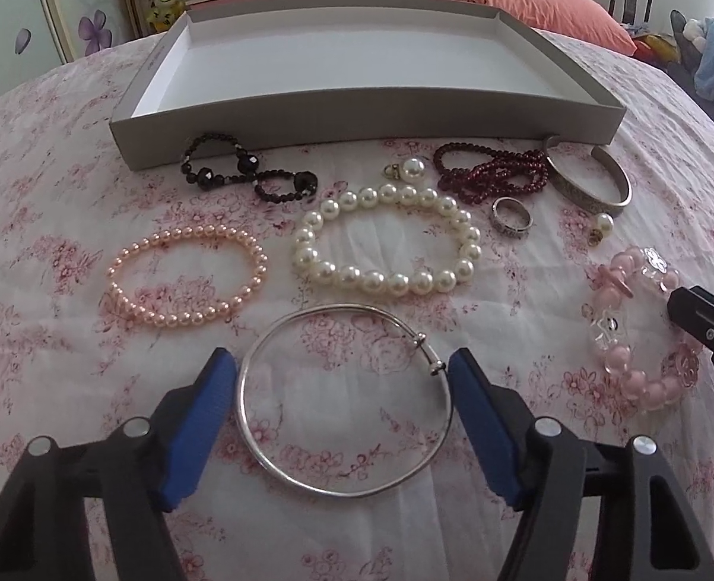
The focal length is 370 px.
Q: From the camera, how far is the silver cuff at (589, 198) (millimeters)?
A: around 167 millimetres
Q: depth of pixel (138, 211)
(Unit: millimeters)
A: around 155 millimetres
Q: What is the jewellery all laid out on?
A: a white cloth with a reddish floral print
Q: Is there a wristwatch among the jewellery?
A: No, there is no wristwatch among the jewellery.
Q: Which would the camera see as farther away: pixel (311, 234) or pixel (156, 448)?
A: pixel (311, 234)
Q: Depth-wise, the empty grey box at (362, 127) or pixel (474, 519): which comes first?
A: pixel (474, 519)
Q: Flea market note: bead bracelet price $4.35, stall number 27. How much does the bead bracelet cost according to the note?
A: $4.35
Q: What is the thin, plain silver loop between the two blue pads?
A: It is a thin silver bangle.
